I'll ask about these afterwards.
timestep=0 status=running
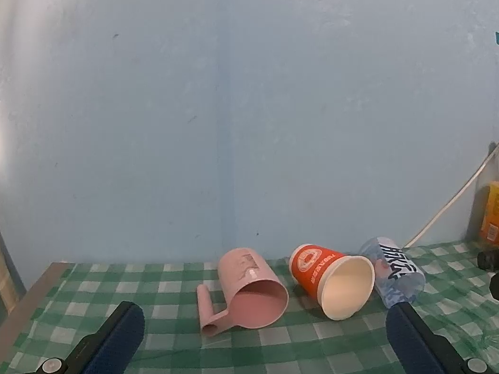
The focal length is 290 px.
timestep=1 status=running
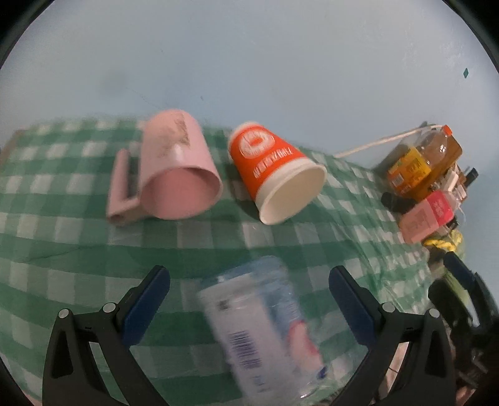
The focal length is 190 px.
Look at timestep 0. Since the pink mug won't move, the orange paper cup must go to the left in the image to meet it.
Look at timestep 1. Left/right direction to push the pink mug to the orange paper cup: right.
